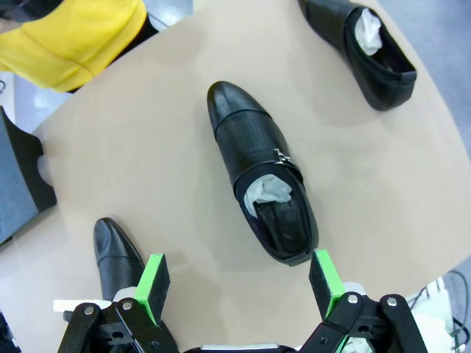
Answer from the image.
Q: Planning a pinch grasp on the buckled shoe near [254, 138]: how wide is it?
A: ~78 millimetres
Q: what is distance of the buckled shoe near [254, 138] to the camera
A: ~326 millimetres
